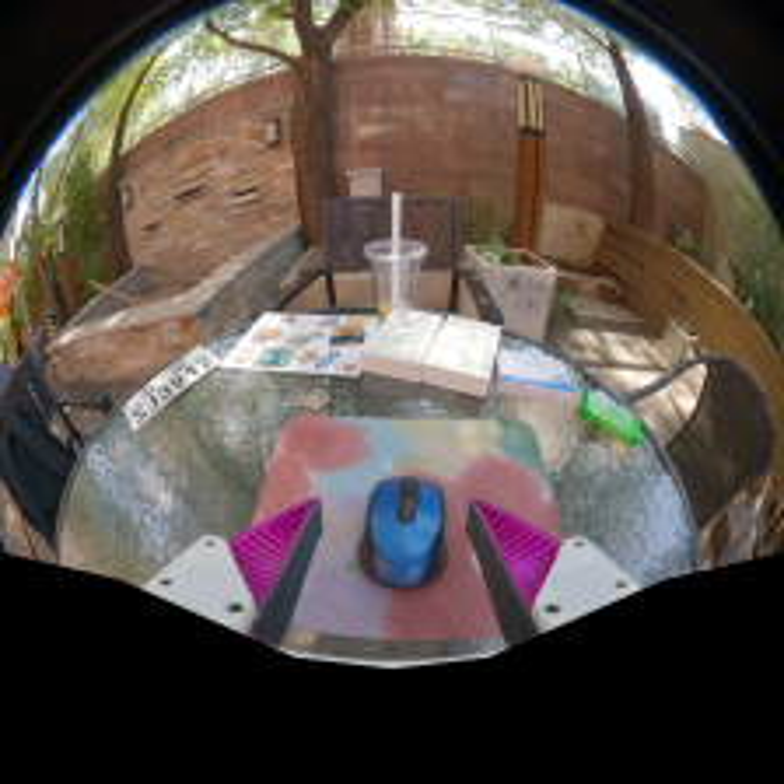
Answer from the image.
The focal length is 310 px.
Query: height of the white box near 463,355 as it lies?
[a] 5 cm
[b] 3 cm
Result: b
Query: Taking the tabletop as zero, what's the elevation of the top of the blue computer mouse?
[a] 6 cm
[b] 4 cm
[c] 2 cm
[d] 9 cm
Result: b
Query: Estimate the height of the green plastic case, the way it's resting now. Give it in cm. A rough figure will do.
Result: 2 cm.
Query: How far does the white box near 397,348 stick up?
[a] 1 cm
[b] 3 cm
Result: b
